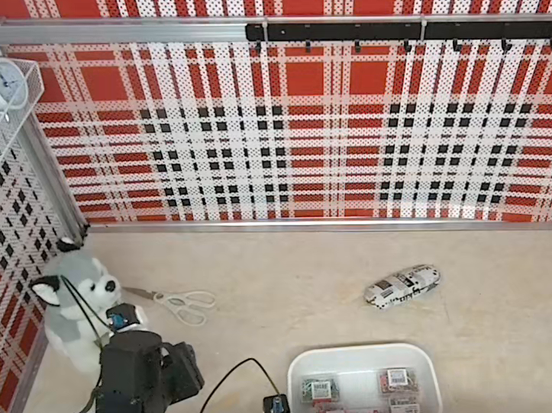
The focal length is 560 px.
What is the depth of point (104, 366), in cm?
59.6
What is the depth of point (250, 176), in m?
1.209
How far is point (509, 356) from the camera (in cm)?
103.7
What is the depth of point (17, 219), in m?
1.053
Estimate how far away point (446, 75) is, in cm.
101.3
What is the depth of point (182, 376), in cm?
72.8
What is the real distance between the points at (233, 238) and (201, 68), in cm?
37.5
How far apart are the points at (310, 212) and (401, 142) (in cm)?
26.9
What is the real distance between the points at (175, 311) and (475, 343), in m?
0.578
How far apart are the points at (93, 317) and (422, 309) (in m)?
0.626
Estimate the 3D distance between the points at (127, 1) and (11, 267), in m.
0.518
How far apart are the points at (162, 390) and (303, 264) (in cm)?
54.8
